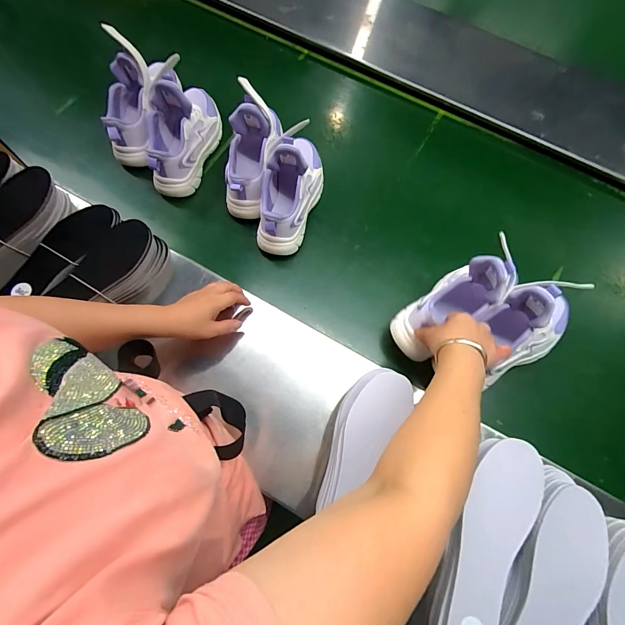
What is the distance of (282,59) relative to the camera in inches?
30.78

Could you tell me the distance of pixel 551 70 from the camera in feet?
2.45

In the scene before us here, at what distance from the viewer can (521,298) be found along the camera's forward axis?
469mm

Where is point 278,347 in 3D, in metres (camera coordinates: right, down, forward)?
(-0.054, 0.055, 0.539)

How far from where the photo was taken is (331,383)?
0.52 metres

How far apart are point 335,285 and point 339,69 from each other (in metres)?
0.51

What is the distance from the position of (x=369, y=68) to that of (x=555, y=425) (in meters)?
0.78

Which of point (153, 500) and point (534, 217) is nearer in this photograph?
point (153, 500)

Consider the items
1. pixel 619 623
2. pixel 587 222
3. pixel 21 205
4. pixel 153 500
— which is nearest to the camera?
pixel 153 500

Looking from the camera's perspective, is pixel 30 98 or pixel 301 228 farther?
pixel 30 98

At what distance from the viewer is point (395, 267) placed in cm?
58.5

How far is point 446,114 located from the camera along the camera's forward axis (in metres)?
0.73

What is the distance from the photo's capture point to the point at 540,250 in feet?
2.18

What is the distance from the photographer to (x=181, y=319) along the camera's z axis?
452 mm

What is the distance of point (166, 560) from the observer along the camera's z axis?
17.9cm

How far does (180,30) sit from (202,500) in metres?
1.12

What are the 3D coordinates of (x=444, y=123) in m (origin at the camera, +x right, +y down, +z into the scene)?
(0.284, -0.406, 0.726)

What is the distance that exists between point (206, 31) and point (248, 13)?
151mm

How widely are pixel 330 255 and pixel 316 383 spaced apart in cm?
23.1

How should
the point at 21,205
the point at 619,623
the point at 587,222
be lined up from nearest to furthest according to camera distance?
the point at 619,623
the point at 21,205
the point at 587,222

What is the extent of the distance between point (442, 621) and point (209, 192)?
0.72 m

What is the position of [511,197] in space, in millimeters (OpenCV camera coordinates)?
(394, -227, 670)

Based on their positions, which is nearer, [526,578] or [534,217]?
[526,578]
